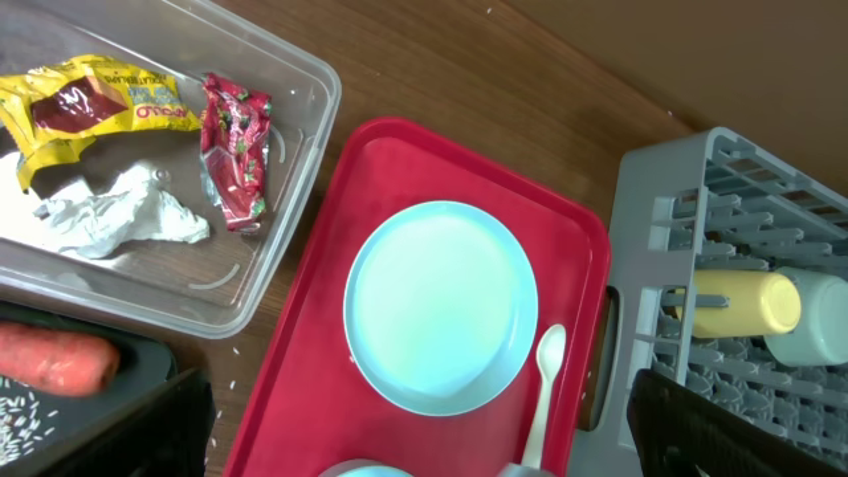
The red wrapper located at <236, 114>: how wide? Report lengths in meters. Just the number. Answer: 0.045
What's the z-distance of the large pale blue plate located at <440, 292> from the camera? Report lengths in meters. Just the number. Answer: 0.394
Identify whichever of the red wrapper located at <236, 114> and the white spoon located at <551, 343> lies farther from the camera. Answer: white spoon
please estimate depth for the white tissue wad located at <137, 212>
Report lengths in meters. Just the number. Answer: 0.300
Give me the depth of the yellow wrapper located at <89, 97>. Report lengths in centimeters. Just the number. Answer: 26.9
